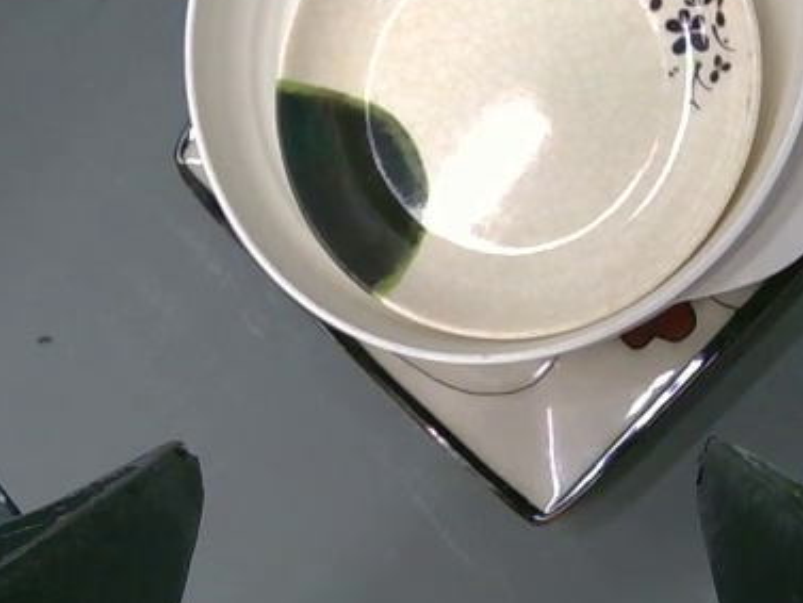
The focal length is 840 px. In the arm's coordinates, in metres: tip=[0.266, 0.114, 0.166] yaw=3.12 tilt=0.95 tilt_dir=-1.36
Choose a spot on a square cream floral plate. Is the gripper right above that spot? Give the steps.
Square cream floral plate: pixel (640, 410)
Spot straight below the gripper: (577, 428)
Error right in the picture ≈ 0.021 m
Error up in the picture ≈ 0.006 m
Picture right, in the arm's axes = (cos(yaw), sin(yaw)) = (cos(3.12), sin(3.12)) = (-1.000, 0.022)
Picture up, in the arm's axes = (-sin(yaw), cos(yaw)) = (-0.022, -1.000)
Move = error right × picture right + error up × picture up = 0.021 × (-1.000, 0.022) + 0.006 × (-0.022, -1.000) = (-0.021, -0.006) m
Goal = tip + move = (0.266, 0.114) + (-0.021, -0.006) = (0.245, 0.108) m
Distance to move = √((-0.021)² + (-0.006)²) = 0.022 m
Lined up (within 0.02 m)? 0.022 ≥ 0.02, so no
